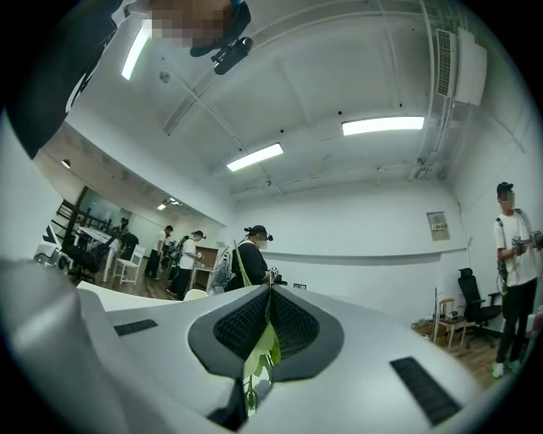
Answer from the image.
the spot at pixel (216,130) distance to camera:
223 centimetres
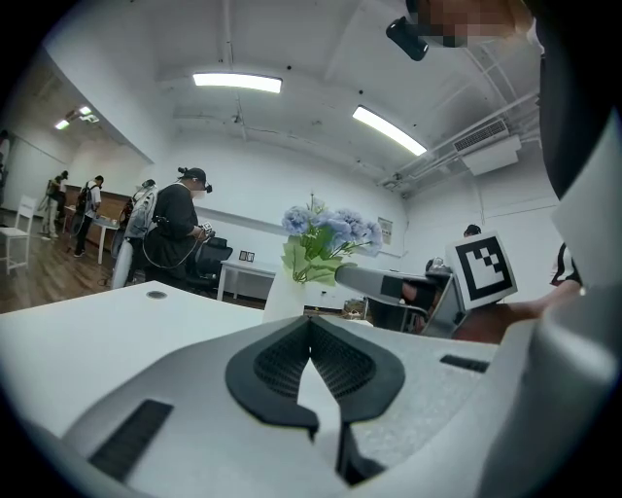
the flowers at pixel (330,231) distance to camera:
20 centimetres
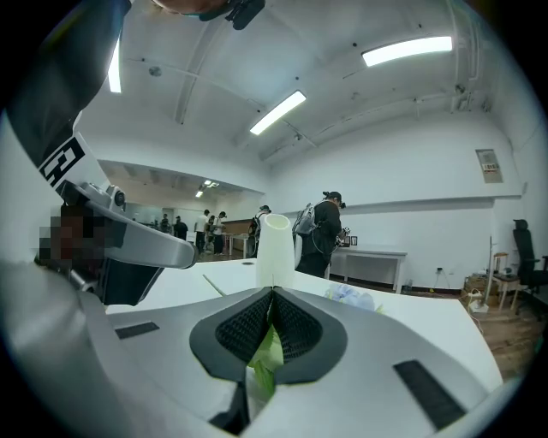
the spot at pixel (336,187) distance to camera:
247 centimetres
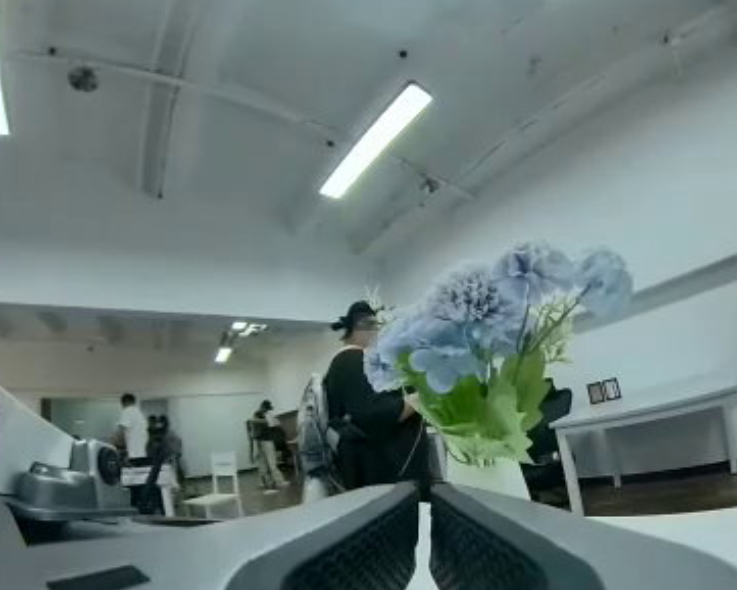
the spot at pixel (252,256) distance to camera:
335 centimetres
